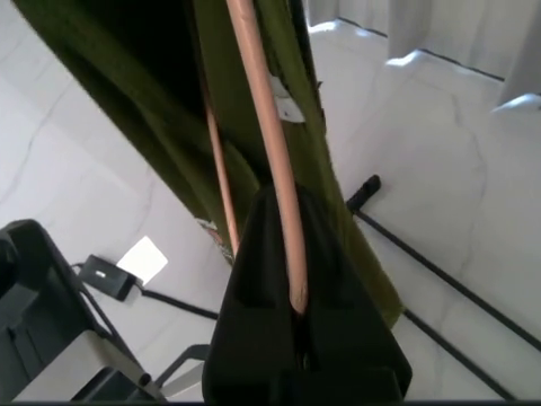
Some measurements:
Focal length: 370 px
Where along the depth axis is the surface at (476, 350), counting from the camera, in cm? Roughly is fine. Roughly 94 centimeters.
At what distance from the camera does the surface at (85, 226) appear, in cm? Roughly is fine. Roughly 140 centimeters.
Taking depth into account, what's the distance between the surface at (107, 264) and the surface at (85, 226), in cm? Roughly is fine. Roughly 25 centimeters.
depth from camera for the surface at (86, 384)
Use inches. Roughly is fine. Roughly 14 inches.
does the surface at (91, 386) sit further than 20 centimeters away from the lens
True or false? True.
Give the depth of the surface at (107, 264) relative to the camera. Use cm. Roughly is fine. Roughly 125 centimeters.
